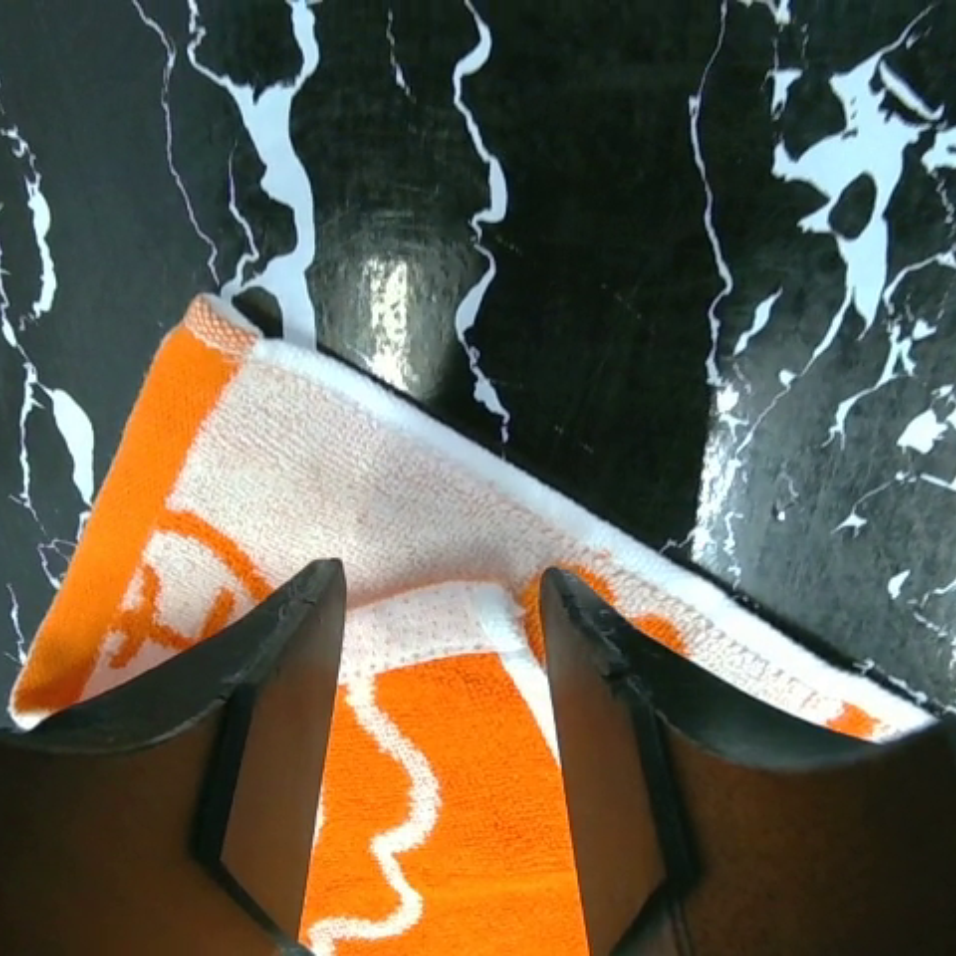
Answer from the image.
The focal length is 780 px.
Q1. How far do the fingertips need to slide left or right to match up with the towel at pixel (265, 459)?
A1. Approximately 36 millimetres left.

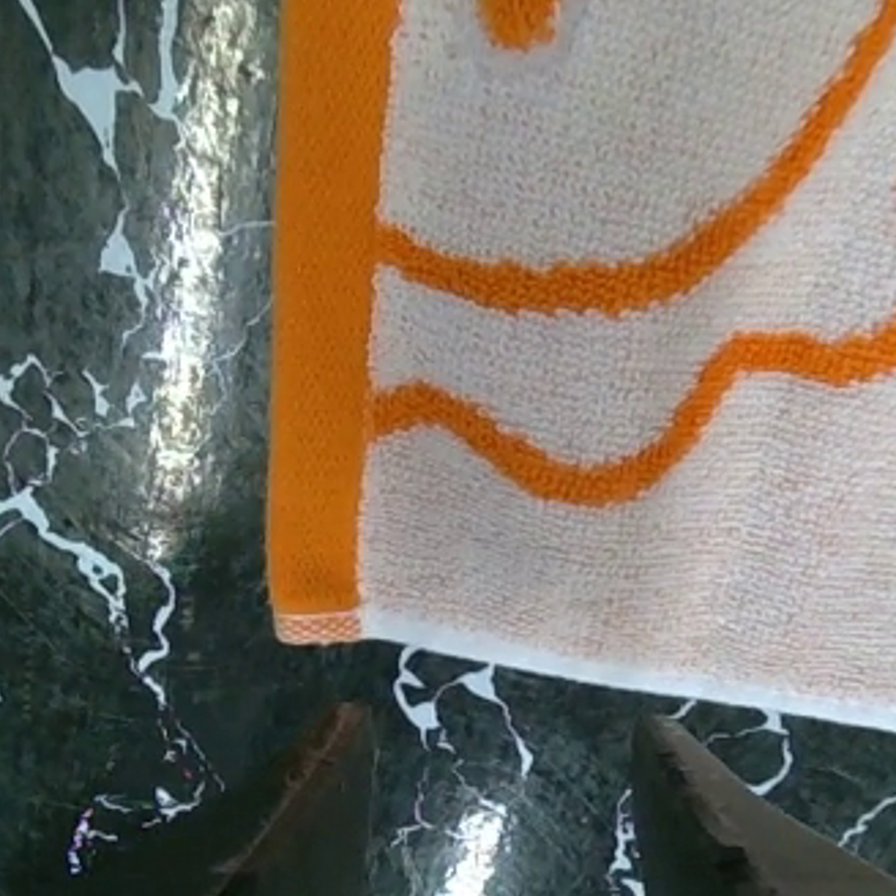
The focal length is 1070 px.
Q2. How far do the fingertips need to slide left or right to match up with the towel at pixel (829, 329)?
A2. Approximately 48 millimetres right.

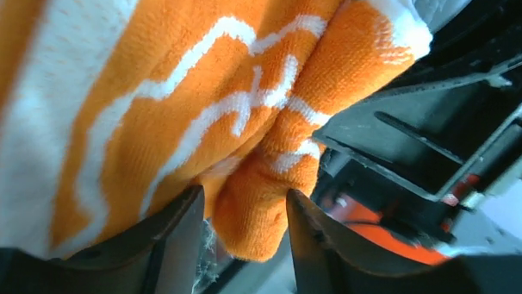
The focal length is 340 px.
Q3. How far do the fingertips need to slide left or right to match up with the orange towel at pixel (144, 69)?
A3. Approximately 24 millimetres left.

